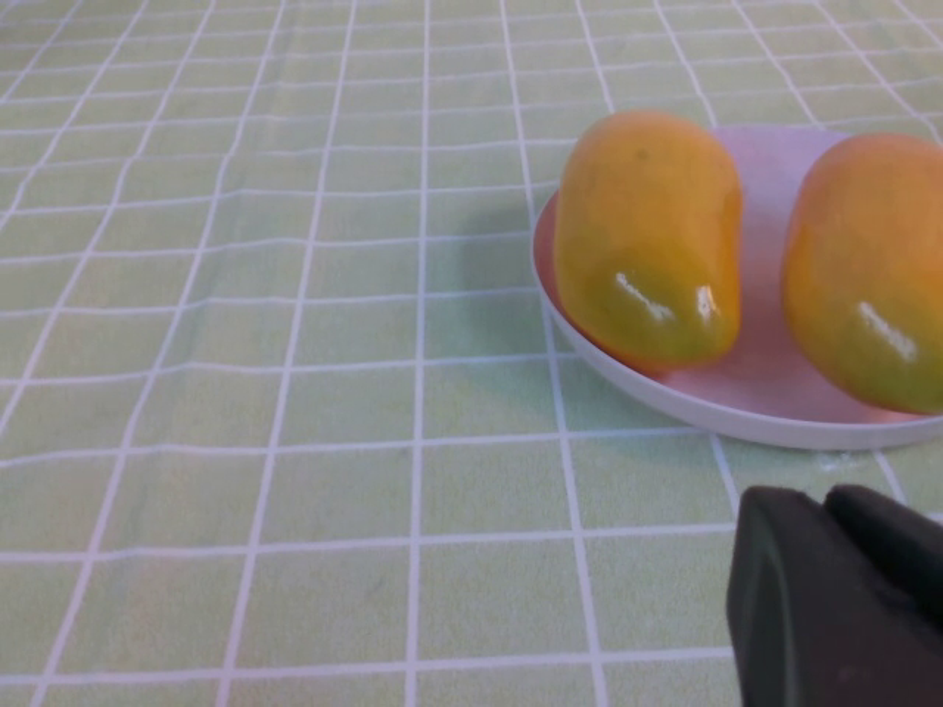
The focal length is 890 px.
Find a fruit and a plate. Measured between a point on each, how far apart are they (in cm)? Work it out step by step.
Fruit: at (650, 198), depth: about 29.1 cm
Plate: at (763, 396), depth: about 29.4 cm
Difference across the image: about 7.5 cm
Depth difference = 29.4 - 29.1 = 0.3 cm
Total distance = sqrt(difference across the image^2 + depth difference^2) = sqrt(7.5^2 + 0.3^2) = 7.5 cm
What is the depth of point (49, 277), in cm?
37.1
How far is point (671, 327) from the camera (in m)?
0.272
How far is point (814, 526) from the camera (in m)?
0.098
